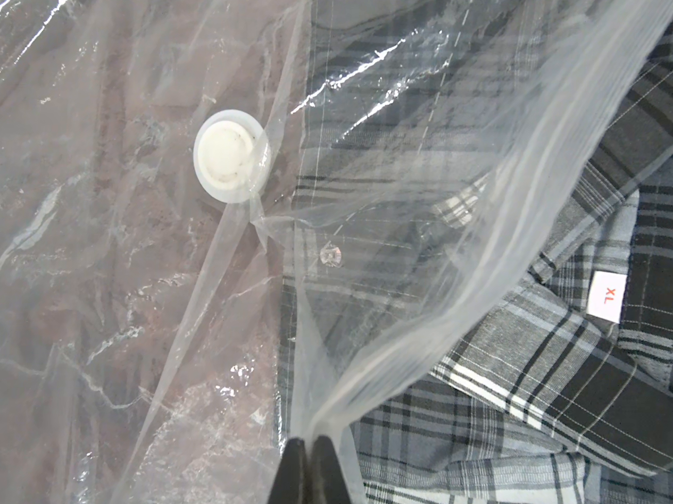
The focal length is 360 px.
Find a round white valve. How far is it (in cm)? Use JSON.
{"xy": [232, 146], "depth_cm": 23.7}
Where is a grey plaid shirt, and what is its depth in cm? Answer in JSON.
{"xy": [579, 414], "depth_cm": 17.0}
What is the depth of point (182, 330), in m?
0.245
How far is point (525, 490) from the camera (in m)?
0.177
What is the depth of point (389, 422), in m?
0.194
